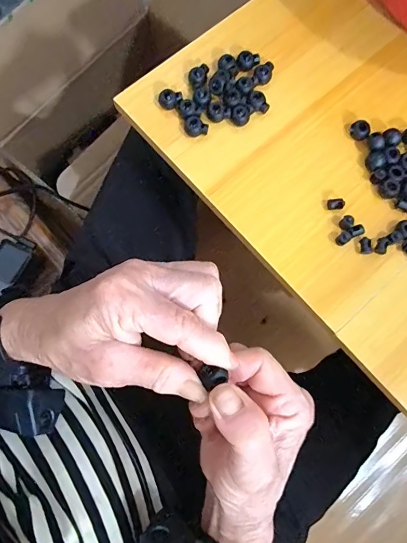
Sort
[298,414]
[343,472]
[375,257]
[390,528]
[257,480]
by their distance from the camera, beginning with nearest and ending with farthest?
1. [257,480]
2. [298,414]
3. [375,257]
4. [343,472]
5. [390,528]

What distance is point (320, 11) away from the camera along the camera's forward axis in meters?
0.39

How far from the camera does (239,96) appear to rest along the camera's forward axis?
35.4 cm

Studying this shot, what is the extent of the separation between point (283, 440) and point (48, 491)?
0.15m

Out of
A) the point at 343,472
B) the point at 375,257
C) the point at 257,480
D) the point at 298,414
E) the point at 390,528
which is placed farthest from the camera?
the point at 390,528

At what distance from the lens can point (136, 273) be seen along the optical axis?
0.677 ft

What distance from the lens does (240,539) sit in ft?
0.79

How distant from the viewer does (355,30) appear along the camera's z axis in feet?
1.28

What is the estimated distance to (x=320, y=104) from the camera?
0.36 meters

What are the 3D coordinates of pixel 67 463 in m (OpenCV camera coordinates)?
(-0.093, 0.131, 0.258)

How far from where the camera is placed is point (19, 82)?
0.63 m

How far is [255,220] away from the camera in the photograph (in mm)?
335

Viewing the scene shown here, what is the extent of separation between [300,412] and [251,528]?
3.18 inches

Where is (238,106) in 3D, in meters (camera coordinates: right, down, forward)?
(0.033, -0.154, 0.353)

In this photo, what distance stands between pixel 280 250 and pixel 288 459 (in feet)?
0.55

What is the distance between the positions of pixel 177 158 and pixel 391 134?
7.85 inches

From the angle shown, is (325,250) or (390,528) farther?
(390,528)

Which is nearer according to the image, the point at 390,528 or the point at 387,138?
the point at 387,138

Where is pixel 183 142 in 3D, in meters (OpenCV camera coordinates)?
(-0.019, -0.120, 0.353)

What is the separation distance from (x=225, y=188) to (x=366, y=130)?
0.14 metres

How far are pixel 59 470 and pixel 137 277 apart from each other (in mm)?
153

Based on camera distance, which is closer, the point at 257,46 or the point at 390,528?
the point at 257,46

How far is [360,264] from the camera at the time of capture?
0.33 m
